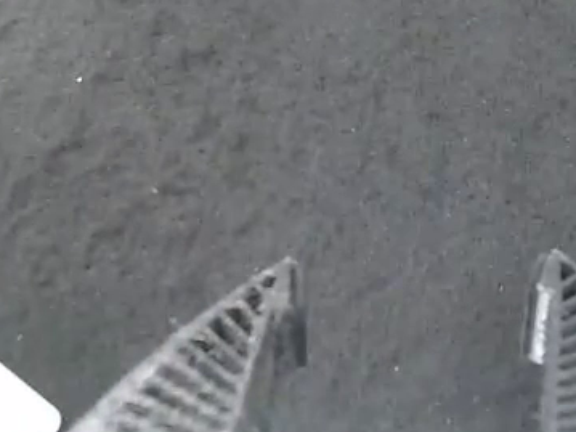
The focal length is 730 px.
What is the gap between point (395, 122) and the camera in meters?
0.203

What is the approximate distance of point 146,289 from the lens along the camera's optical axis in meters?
0.197

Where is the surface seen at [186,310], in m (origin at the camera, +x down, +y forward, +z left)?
(0.024, 0.192, 0.026)

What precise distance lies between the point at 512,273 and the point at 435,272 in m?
0.019

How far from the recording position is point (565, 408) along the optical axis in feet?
0.309

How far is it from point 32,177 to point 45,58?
0.132ft

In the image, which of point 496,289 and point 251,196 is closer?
point 496,289

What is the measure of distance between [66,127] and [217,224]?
57 millimetres

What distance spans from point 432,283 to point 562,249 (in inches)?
1.36

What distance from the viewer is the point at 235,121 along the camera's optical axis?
21.2 cm

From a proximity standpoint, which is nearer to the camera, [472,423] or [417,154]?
[472,423]

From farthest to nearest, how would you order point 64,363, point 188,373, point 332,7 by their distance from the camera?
point 332,7
point 64,363
point 188,373

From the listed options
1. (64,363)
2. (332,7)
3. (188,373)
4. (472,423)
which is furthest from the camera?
(332,7)

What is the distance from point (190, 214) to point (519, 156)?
9.1cm

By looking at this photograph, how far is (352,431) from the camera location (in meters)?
0.174

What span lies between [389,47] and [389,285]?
0.241ft

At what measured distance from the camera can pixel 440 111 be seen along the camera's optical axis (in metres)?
0.202

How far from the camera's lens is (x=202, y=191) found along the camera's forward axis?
20.5 centimetres

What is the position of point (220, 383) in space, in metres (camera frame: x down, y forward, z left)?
(0.023, 0.102, 0.009)

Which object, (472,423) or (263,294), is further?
(472,423)

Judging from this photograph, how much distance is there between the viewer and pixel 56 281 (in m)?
0.202

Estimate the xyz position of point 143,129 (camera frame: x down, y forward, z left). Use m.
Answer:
(-0.025, 0.216, 0.041)

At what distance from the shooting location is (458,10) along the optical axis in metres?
0.214
